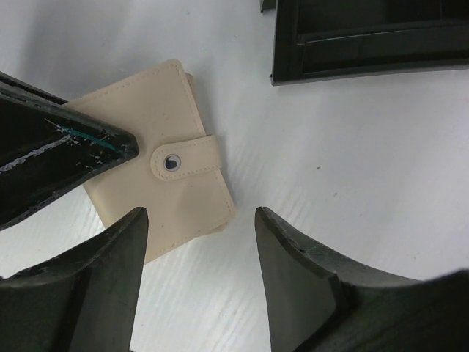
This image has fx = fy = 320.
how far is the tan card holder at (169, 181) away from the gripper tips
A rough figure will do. About 4 centimetres.
